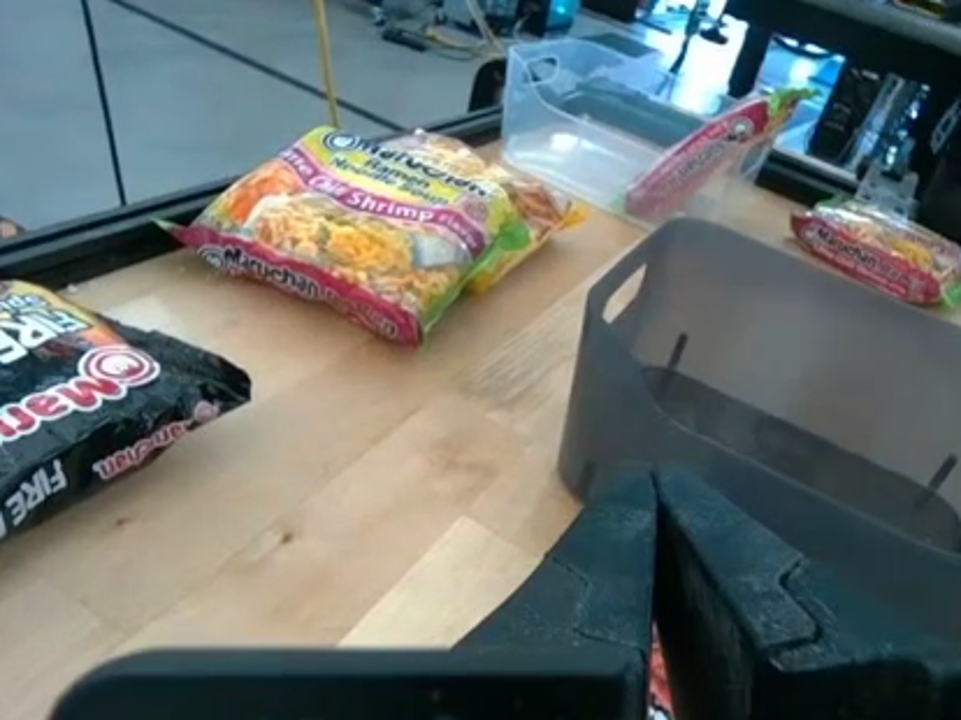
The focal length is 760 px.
Is the packet at <12, 400> inside a full-height crop that spans from the image's left edge to the gripper? Return JSON.

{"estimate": "yes"}

Which border of the frame, right or left, lies nearest the grey tray at <880, 428>? Return JSON.

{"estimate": "right"}

Which direction, right or left, do you sweep the packet at <12, 400> to get it closer to the gripper, as the camera sees it? Return JSON.

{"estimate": "right"}

